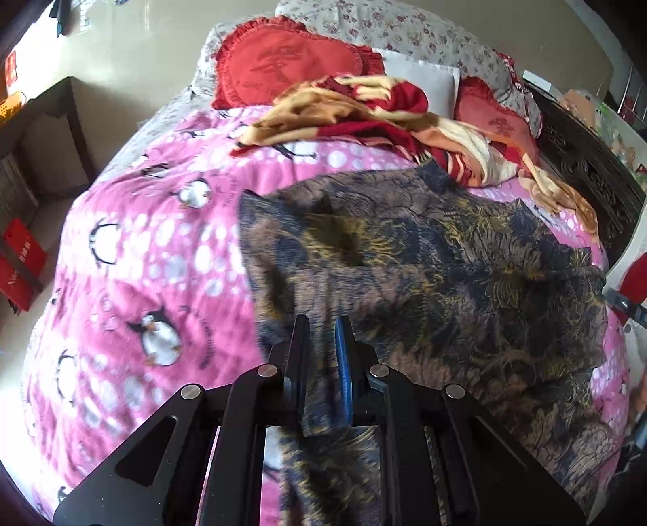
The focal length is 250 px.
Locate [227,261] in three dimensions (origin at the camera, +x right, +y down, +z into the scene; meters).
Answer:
(-0.073, -0.004, 0.187)

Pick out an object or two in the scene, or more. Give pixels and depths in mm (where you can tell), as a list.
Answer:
- pink penguin blanket [154,259]: 177 mm
- dark side table [45,134]
- white pillow [425,77]: 498 mm
- dark wooden headboard [586,170]

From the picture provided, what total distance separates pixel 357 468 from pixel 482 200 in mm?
296

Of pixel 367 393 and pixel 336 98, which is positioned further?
pixel 336 98

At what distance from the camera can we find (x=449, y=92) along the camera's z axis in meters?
0.53

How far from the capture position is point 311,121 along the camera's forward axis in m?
0.23

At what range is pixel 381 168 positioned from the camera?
0.789ft

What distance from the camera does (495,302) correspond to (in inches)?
6.78

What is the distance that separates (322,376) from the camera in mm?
151

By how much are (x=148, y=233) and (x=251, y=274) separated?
111 millimetres

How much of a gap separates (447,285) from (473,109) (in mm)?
760

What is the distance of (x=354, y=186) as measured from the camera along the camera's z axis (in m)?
0.20

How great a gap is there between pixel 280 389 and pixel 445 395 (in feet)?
0.18

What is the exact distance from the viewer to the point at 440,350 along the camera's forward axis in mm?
157

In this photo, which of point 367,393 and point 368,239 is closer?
point 367,393

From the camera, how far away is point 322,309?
0.17 meters

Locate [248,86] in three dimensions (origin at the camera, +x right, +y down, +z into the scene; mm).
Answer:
(-173, -430, 466)

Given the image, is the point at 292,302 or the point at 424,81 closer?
the point at 292,302
